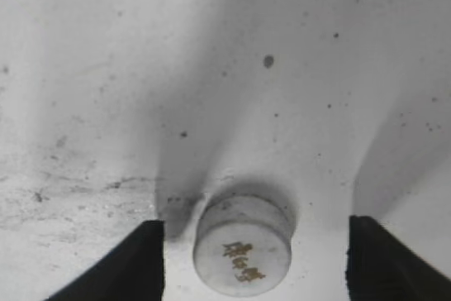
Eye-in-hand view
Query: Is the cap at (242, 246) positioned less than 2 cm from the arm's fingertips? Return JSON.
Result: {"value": true}
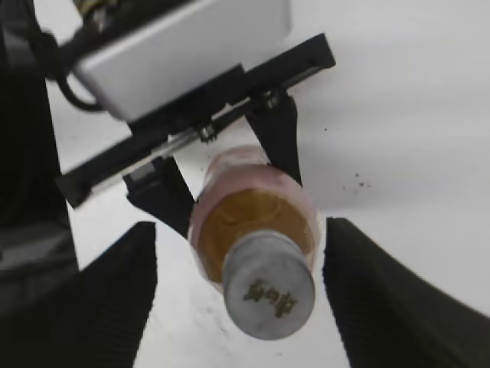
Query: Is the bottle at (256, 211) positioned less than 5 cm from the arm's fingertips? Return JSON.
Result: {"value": true}
